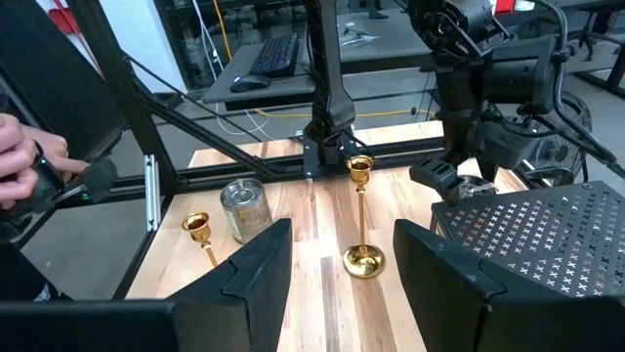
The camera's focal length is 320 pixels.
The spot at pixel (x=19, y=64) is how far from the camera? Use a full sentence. Looking through the camera, the spot at pixel (x=19, y=64) is about 215.1 cm away.
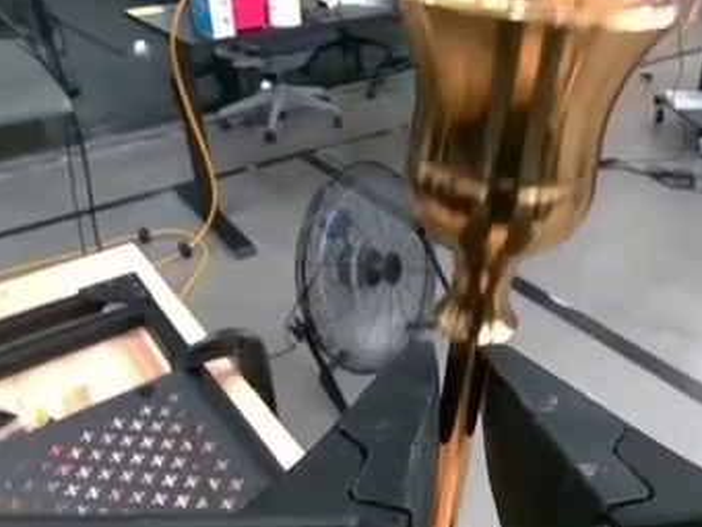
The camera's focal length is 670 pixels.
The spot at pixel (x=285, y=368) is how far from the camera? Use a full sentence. Looking through the camera, the spot at pixel (x=285, y=368) is about 193.8 cm away.
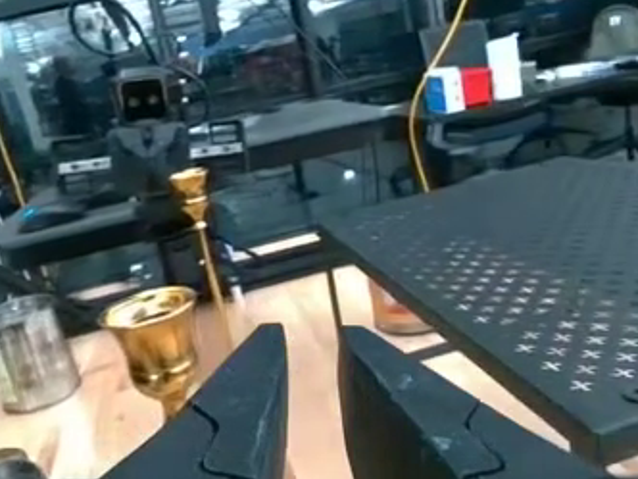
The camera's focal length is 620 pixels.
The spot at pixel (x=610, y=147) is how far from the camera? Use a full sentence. Looking through the camera, the spot at pixel (x=610, y=147) is about 434.8 cm away.
